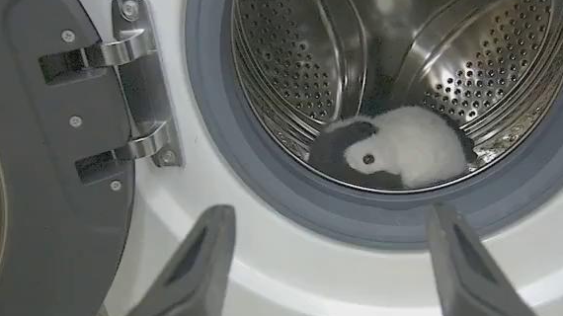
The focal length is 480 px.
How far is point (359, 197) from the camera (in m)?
0.503
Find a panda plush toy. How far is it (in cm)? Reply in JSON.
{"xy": [399, 164], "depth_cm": 50.0}
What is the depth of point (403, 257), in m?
0.457
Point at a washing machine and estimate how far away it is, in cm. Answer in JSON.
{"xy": [52, 38], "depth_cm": 30.9}
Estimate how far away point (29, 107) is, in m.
0.313
